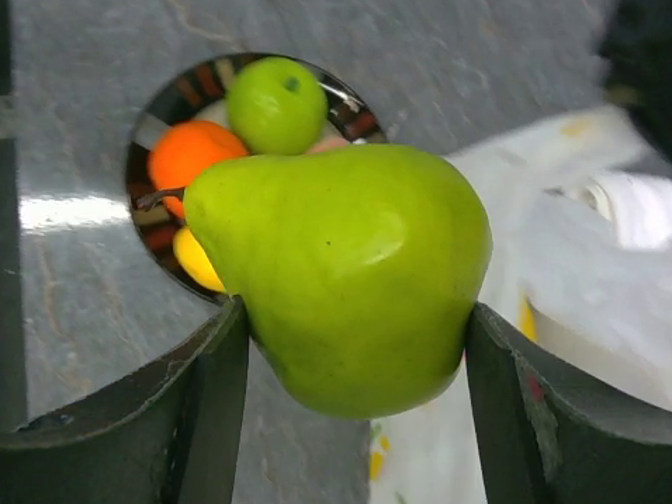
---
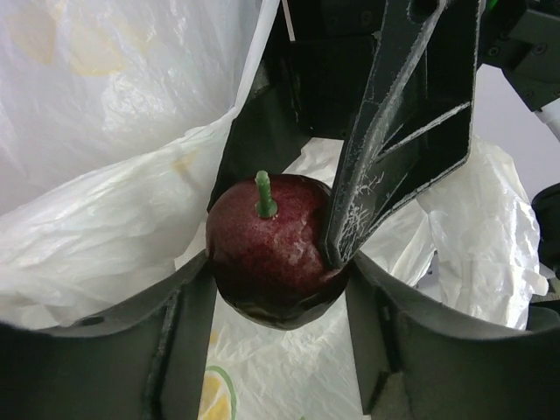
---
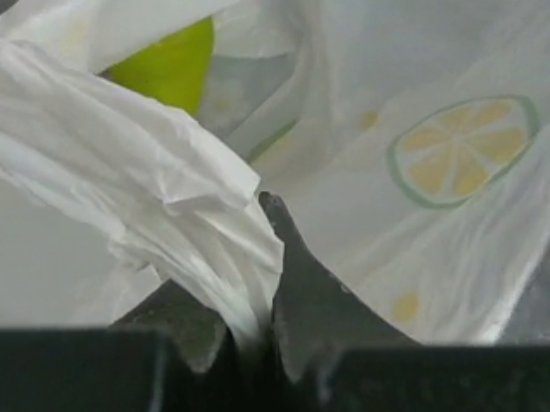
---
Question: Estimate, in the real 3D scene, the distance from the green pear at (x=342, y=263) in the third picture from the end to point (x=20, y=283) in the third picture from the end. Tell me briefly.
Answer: About 0.395 metres, straight-line.

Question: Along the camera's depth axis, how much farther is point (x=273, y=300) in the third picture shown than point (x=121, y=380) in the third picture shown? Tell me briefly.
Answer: About 0.059 metres further away.

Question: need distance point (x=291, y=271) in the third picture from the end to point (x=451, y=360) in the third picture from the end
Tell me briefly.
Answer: It's about 0.048 metres.

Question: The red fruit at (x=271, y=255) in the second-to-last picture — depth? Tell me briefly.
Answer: 0.102 metres, roughly.

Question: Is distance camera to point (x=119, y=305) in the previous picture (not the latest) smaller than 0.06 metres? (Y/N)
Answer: N

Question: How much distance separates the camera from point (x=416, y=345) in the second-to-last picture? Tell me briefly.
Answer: 0.067 metres, roughly.

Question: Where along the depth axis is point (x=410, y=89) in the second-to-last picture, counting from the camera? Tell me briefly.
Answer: About 0.119 metres.

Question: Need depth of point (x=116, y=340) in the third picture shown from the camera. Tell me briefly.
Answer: Maybe 0.036 metres.

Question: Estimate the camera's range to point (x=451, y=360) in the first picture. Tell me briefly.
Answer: Around 0.140 metres.

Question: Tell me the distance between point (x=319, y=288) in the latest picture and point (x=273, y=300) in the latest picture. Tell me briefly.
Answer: That's roughly 0.008 metres.

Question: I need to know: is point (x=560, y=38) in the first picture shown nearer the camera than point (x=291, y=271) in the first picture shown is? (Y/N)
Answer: N

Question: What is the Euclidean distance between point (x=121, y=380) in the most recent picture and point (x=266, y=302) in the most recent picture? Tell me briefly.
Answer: Estimated: 0.059 metres.

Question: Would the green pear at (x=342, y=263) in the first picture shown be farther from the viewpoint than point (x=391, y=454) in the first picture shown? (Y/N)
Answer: N

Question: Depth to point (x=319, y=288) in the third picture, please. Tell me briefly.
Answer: About 0.096 metres from the camera.

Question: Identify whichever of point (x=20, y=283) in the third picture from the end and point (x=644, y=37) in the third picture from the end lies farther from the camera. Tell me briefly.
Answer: Point (x=20, y=283) in the third picture from the end.

